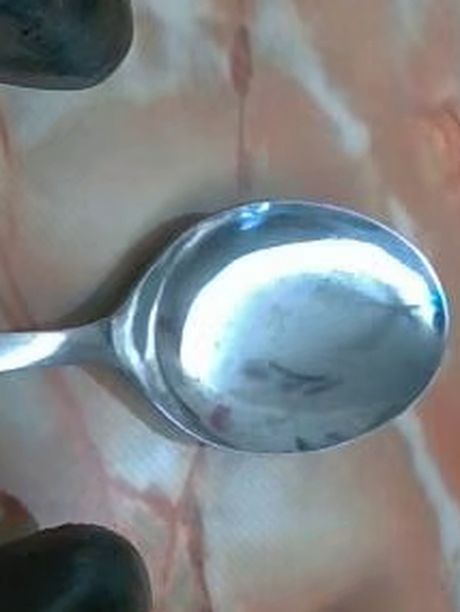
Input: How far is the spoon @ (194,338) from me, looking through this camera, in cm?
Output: 14cm.
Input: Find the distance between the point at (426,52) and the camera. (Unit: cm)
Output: 19cm.
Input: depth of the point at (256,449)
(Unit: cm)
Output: 14cm.
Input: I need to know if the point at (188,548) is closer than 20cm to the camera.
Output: Yes.
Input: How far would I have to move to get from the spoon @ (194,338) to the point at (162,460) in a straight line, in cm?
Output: 2cm.
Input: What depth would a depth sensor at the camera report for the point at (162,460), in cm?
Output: 14cm.
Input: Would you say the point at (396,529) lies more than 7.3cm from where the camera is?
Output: Yes.
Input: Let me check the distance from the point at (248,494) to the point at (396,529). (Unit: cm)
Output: 4cm.
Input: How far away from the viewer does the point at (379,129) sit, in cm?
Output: 18cm.
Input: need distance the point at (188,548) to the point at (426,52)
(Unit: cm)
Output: 12cm.
